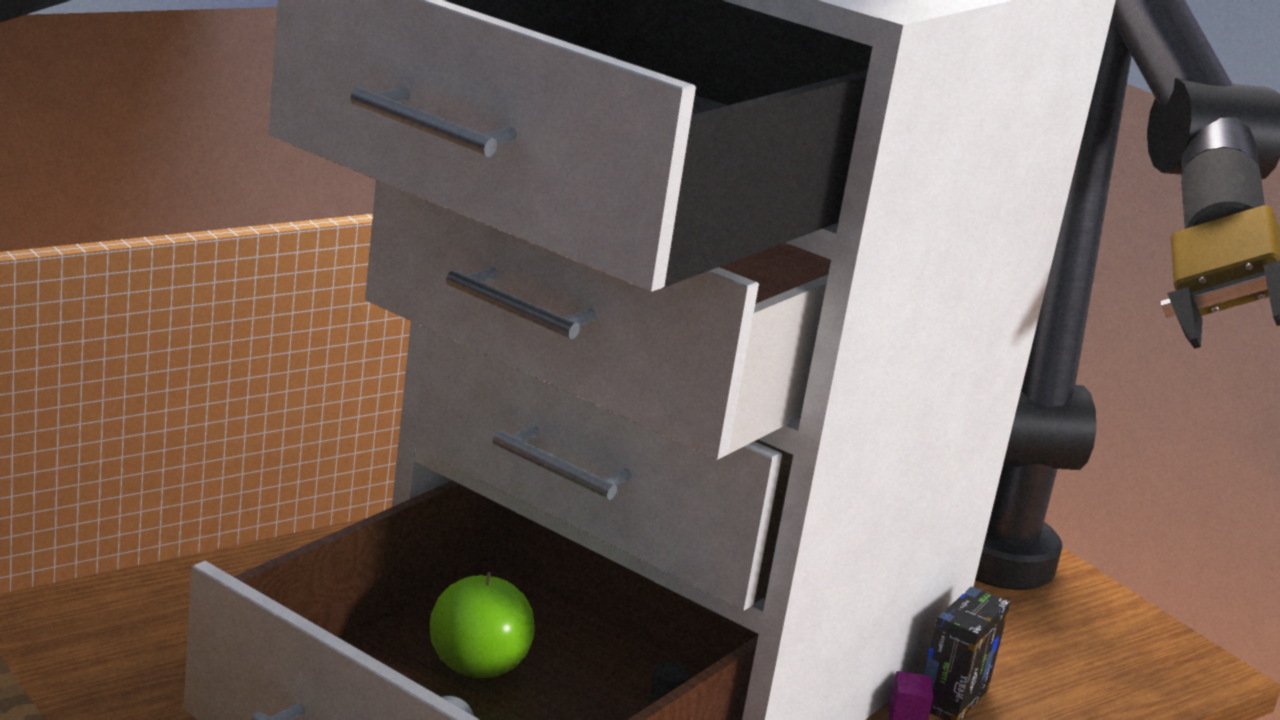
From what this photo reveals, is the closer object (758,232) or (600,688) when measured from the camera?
(758,232)

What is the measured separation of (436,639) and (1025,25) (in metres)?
0.60

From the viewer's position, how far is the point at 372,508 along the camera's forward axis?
205.7 cm

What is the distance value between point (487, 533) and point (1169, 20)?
688 millimetres

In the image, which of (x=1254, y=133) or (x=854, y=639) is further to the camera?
(x=1254, y=133)

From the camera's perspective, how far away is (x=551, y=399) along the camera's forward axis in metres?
1.37

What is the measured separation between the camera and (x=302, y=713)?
4.178ft

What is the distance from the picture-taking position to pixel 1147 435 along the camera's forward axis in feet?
13.42

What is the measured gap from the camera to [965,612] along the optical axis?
1.51m

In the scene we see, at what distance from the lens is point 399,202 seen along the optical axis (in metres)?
1.32

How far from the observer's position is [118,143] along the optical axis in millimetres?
4847

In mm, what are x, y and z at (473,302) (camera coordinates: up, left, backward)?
(38, 111, -1298)

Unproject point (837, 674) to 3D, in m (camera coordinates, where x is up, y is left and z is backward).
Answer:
(-0.230, -0.144, -1.422)

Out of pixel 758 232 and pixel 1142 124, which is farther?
pixel 1142 124

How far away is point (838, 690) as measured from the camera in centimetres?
143.5

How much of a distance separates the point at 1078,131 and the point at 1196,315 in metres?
0.16

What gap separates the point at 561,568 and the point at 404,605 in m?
0.13
